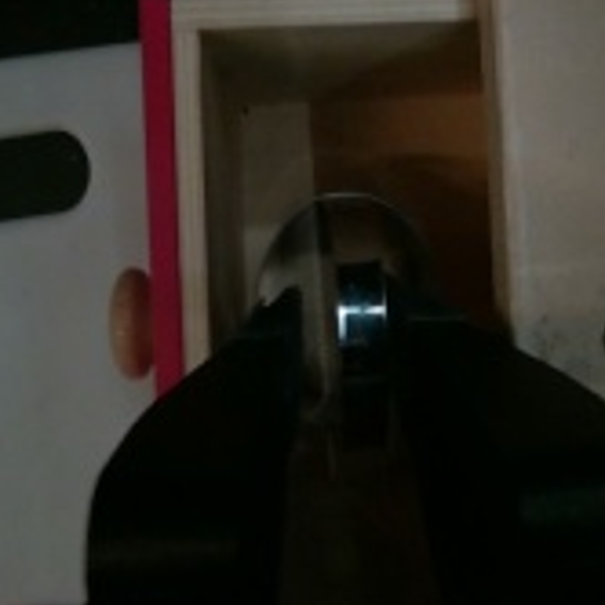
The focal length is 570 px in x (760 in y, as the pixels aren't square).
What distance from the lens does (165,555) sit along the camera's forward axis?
0.239 ft

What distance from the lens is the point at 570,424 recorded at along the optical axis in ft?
0.257

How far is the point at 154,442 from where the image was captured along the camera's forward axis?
8.0cm

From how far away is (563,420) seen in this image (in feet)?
0.260

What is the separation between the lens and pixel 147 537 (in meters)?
0.073

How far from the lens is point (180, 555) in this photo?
73 millimetres

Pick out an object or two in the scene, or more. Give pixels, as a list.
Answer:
- round metal cutter (333, 264)

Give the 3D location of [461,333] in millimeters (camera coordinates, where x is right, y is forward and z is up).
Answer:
(29, 106, -4)

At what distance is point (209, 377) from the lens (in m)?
0.097

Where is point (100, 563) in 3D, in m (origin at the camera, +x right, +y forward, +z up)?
(-0.025, 0.073, -0.024)

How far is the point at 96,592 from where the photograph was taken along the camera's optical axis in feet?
0.241
